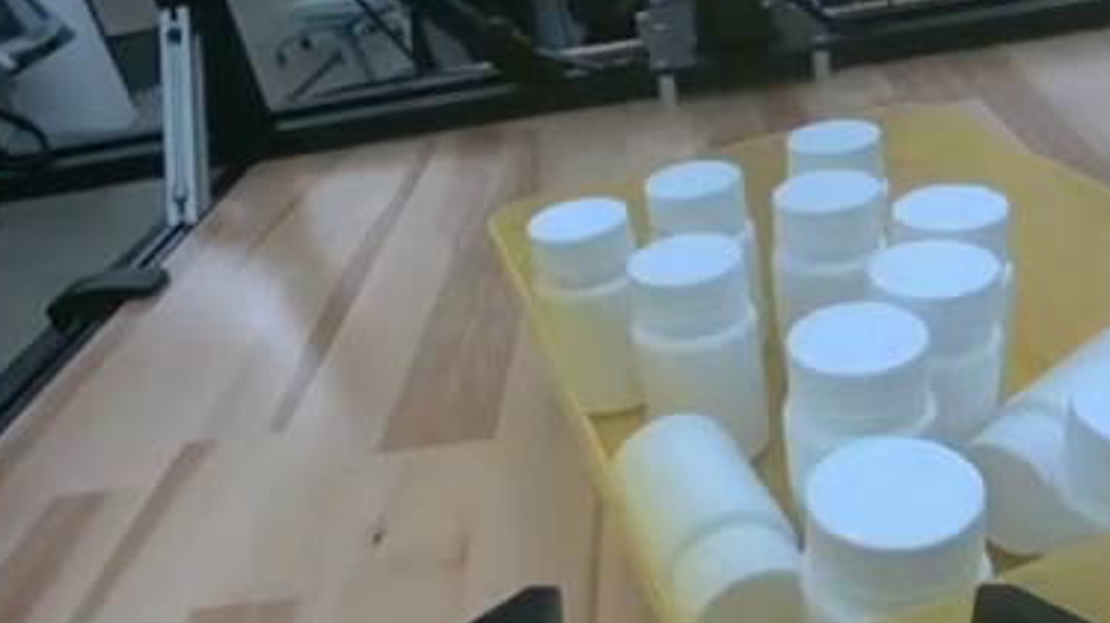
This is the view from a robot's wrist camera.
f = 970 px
- measured distance the cap located at column 577, row 229 to the bottle located at column 695, row 321: 65 millimeters
- the cap located at column 577, row 229 aperture needed: 34 millimeters
- the bottle located at column 695, row 321 camera depth: 289 millimeters
